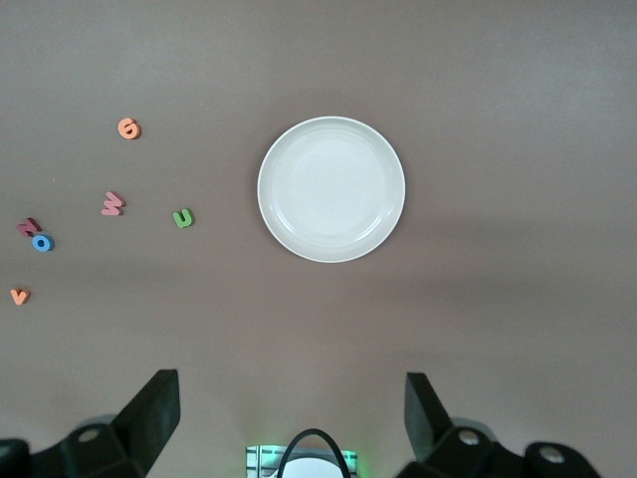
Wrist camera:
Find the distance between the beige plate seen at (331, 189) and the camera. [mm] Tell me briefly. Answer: It's 536 millimeters away.
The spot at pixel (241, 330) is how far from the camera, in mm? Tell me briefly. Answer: The spot at pixel (241, 330) sits about 607 millimeters away.
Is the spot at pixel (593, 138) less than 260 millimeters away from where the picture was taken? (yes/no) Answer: No.
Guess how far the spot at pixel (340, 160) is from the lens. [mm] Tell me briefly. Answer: 524 millimeters or so.
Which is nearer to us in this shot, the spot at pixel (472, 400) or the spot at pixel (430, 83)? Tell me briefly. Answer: The nearer one is the spot at pixel (430, 83).
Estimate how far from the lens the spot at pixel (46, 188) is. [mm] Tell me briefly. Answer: The spot at pixel (46, 188) sits about 545 millimeters away.
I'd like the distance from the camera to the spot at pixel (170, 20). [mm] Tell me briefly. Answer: 480 millimeters or so.
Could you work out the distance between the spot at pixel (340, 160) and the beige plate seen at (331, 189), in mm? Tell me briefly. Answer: I'd say 41 millimeters.
